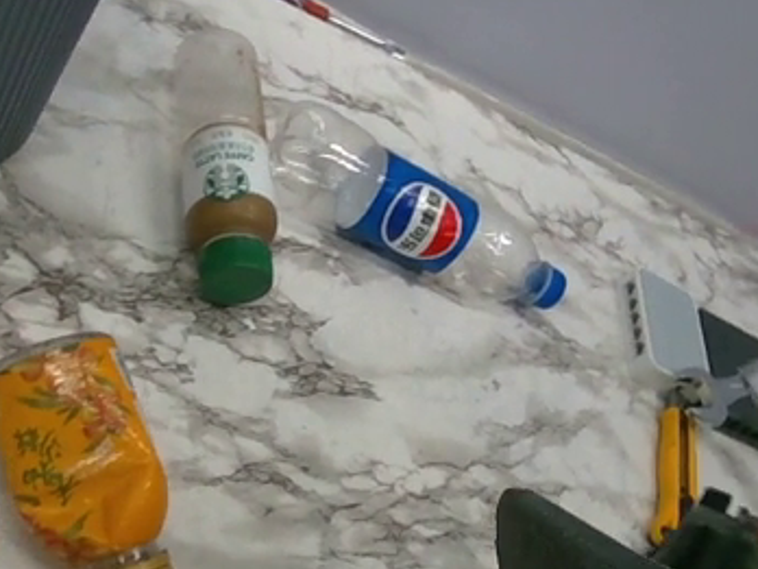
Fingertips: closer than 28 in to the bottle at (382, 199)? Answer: yes
